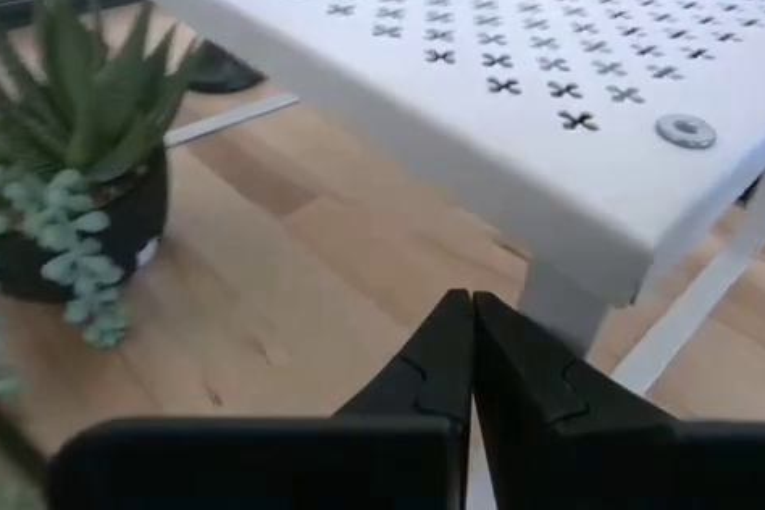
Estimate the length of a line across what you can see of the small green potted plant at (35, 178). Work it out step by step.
True span ≈ 11.5 cm
Edges: (13, 296), (68, 3)
Span in the image = √((68 − 13)² + (296 − 3)²) = 298 px
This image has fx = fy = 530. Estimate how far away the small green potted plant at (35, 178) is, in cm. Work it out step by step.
Depth = focal length × true span / span in the image = 530 × 11.5 / 298 = 20.5 cm
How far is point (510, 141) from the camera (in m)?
0.079
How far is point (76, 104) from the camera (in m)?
0.197
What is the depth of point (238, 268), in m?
0.263
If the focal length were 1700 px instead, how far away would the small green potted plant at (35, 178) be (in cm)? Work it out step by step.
Depth = focal length × true span / span in the image = 1700 × 11.5 / 298 = 65.6 cm
